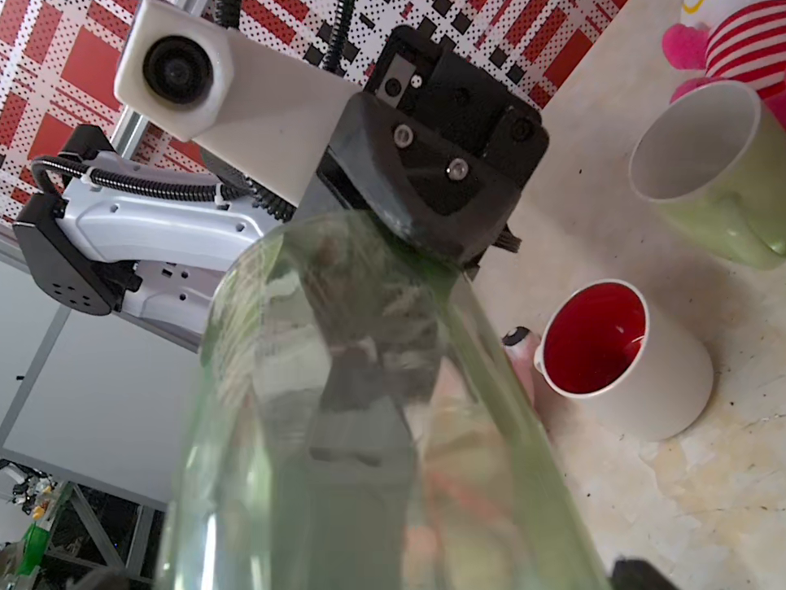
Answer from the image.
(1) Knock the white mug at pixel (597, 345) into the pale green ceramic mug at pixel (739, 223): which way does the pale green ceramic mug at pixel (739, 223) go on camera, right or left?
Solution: right
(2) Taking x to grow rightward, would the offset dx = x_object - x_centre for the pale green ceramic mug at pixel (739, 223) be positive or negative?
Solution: positive
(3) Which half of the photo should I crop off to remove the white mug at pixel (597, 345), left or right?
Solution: right
